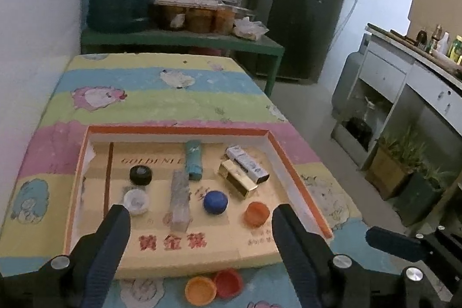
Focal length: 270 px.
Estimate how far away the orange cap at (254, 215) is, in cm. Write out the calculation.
Actual size ~ 3.6 cm
Edge pixels: (248, 227), (263, 203)
Size in pixels = sqrt((263 - 248)**2 + (227 - 203)**2) = 28 px
Depth = focal length * actual size / size in pixels = 270 * 3.6 / 28 = 34.7 cm
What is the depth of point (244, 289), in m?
0.246
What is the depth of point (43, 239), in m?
0.247
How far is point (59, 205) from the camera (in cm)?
29.1
